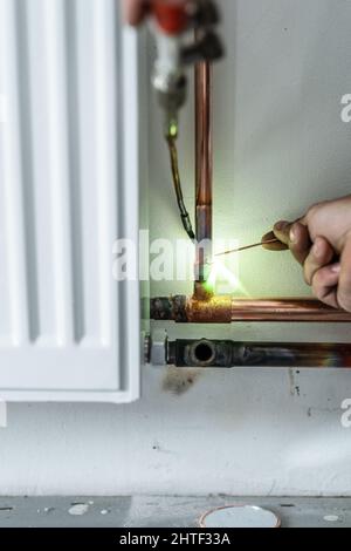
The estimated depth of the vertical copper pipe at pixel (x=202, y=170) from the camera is 92 centimetres.
